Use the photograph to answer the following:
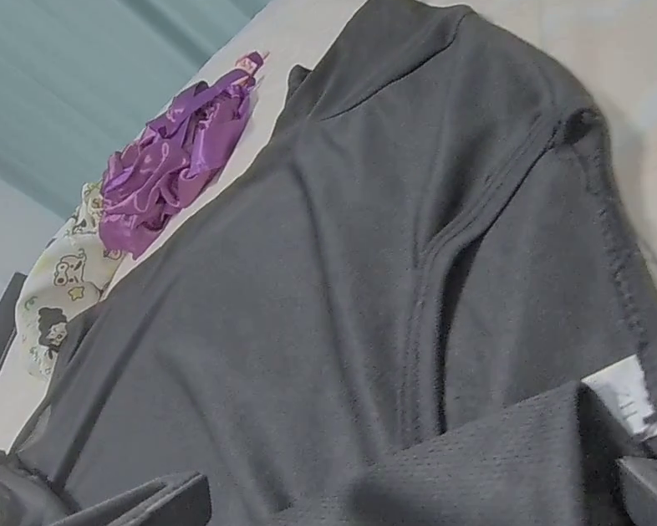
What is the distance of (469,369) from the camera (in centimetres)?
11.6

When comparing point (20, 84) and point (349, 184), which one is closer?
point (349, 184)

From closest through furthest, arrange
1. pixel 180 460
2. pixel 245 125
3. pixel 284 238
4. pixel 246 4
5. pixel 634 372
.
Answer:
pixel 634 372 → pixel 180 460 → pixel 284 238 → pixel 245 125 → pixel 246 4

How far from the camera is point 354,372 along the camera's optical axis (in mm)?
147

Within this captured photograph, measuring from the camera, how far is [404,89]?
0.236m

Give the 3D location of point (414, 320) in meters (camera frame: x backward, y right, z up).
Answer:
(-0.139, 0.028, -0.019)

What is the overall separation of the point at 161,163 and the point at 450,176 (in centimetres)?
39.1

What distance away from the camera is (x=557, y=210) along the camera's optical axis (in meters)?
0.118

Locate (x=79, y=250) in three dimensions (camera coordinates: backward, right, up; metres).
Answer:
(-0.533, -0.323, 0.016)

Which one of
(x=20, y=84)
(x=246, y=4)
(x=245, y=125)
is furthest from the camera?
(x=20, y=84)

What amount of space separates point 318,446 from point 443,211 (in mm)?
96

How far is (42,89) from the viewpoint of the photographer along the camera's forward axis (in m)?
1.899

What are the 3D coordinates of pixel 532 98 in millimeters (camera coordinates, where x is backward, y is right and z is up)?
(-150, 78, 65)

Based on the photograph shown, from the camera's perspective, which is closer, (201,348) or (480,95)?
(480,95)

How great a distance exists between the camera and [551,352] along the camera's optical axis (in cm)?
10.0

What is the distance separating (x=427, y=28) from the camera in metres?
0.252

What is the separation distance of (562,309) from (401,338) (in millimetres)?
54

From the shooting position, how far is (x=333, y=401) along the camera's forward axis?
5.87 inches

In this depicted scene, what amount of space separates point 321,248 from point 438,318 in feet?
0.289

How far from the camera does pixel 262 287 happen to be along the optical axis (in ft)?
0.763

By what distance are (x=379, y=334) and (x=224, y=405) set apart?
94 millimetres

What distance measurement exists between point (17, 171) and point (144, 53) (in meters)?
1.292

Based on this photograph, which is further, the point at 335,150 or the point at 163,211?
the point at 163,211
